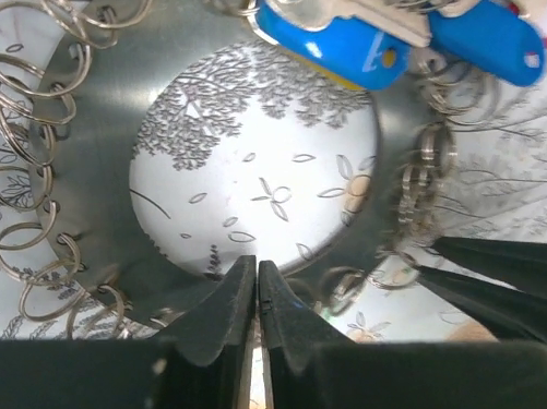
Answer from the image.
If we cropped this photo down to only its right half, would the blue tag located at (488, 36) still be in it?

yes

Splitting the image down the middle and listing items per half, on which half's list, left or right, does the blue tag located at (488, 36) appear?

right

